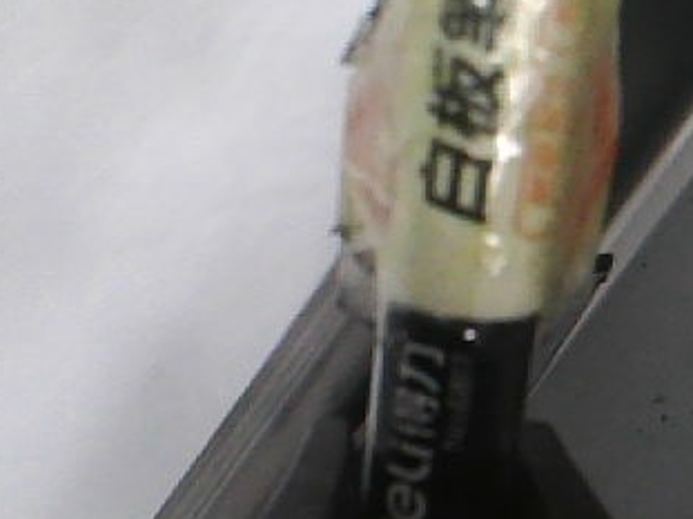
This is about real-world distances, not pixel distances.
distance the point at (326,488) to the point at (535,511) ... 18 mm
camera-to-point at (14,223) distance ... 218 mm
depth of the point at (687,428) ... 1006 mm
